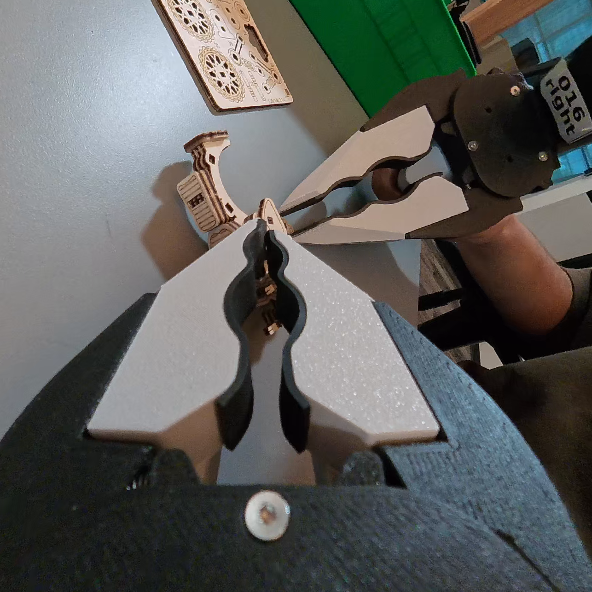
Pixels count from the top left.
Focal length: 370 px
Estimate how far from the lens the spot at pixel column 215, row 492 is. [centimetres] 5.5 centimetres
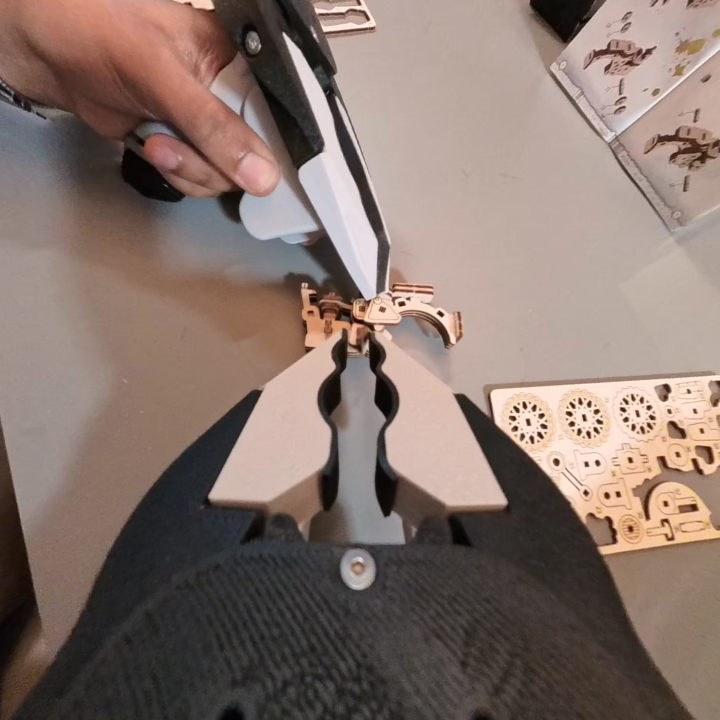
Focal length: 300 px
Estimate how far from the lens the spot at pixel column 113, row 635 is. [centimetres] 4.5 centimetres
